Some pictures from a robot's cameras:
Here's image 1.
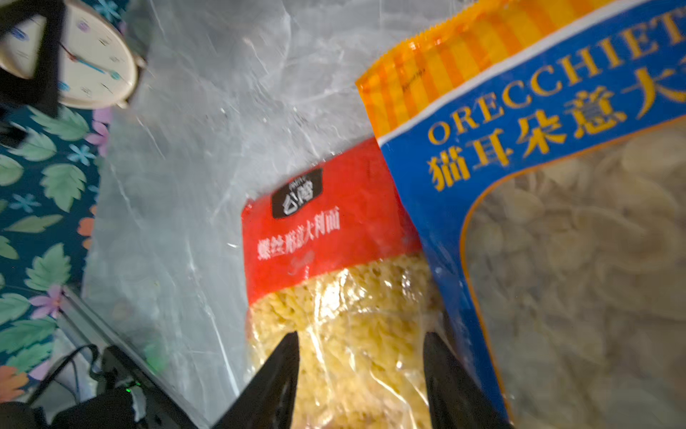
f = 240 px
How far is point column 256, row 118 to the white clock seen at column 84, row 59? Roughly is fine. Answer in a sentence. A string stretched from point column 256, row 118 to the white clock seen at column 84, row 59 would measure 292 millimeters.
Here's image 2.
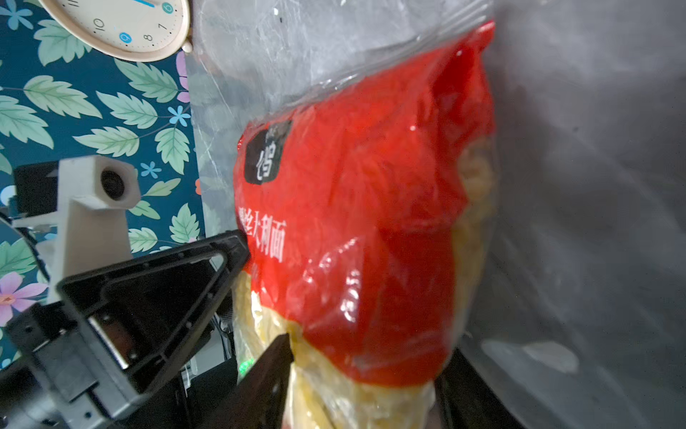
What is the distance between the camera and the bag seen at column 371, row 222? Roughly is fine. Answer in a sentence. The range from the camera to the bag seen at column 371, row 222 is 66 millimeters.
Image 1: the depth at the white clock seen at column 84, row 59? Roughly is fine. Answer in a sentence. From the lens, the white clock seen at column 84, row 59 is about 322 millimeters away.
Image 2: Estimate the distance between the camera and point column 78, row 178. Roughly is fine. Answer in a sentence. Along the camera's viewing axis, point column 78, row 178 is 142 millimeters out.
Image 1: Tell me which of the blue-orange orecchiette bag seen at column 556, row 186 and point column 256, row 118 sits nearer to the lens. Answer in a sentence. The blue-orange orecchiette bag seen at column 556, row 186 and point column 256, row 118 differ in depth, and the closer of them is the blue-orange orecchiette bag seen at column 556, row 186.
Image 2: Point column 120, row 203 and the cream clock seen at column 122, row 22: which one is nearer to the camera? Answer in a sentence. Of point column 120, row 203 and the cream clock seen at column 122, row 22, the lower depth value goes to point column 120, row 203.
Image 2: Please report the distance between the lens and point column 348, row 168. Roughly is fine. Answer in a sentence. The camera sees point column 348, row 168 at a depth of 75 millimeters.
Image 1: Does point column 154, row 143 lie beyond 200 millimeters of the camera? yes
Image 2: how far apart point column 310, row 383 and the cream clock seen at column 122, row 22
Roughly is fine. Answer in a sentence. The straight-line distance between point column 310, row 383 and the cream clock seen at column 122, row 22 is 396 millimeters.
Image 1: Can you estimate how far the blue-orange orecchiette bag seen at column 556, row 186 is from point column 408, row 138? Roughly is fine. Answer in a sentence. The segment joining point column 408, row 138 and the blue-orange orecchiette bag seen at column 556, row 186 has a length of 67 millimeters.
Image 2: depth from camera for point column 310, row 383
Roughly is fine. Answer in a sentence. Point column 310, row 383 is at a depth of 82 millimeters.
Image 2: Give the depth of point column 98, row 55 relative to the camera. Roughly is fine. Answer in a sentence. Point column 98, row 55 lies at roughly 352 millimeters from the camera.
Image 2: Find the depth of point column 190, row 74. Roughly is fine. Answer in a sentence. The estimated depth of point column 190, row 74 from the camera is 342 millimeters.
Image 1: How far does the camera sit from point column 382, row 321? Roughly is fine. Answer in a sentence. The distance from the camera to point column 382, row 321 comes out to 123 millimeters.
